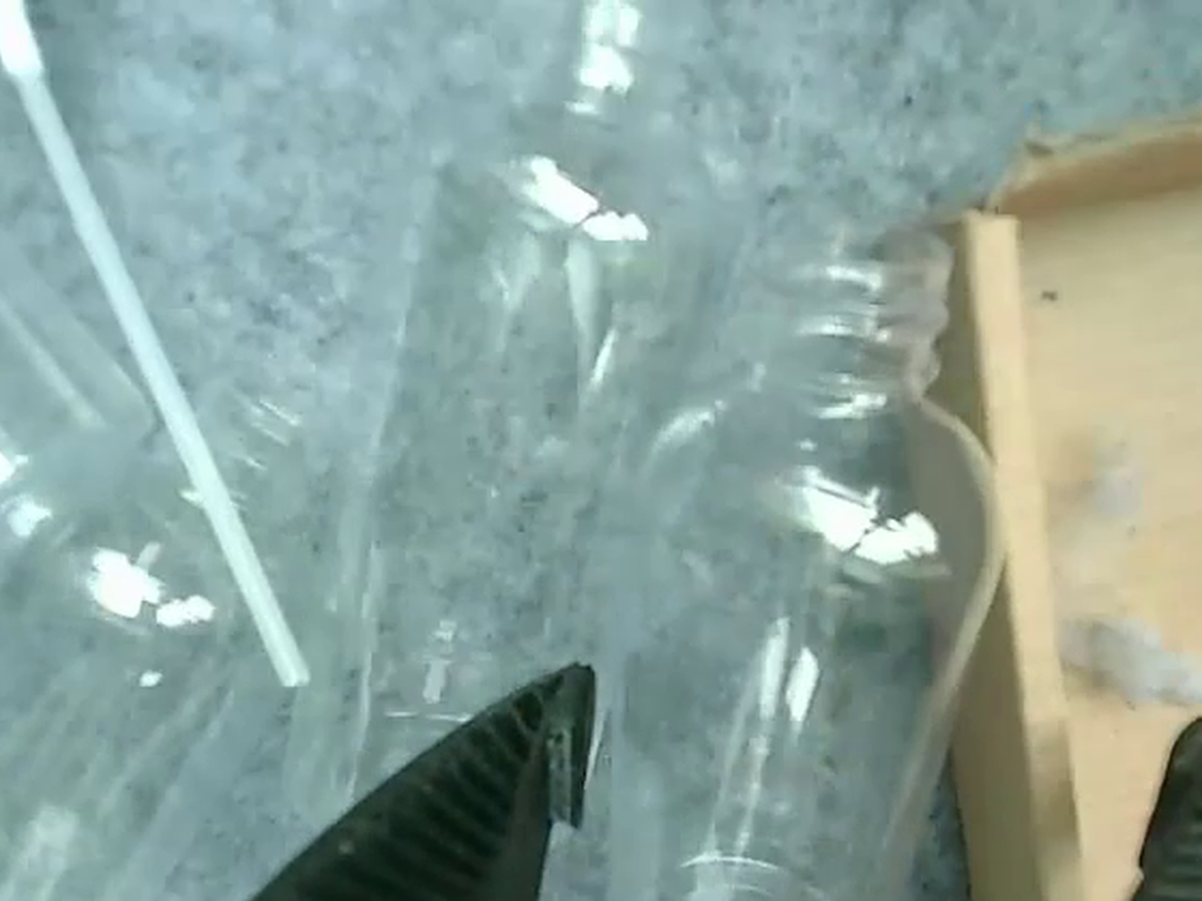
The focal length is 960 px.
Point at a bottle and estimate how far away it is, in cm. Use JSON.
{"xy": [572, 262], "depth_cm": 14.0}
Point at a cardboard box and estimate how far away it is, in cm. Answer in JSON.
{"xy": [1145, 284], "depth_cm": 14.4}
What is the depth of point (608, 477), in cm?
14.7
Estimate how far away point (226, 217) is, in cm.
13.7
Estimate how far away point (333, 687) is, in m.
0.152
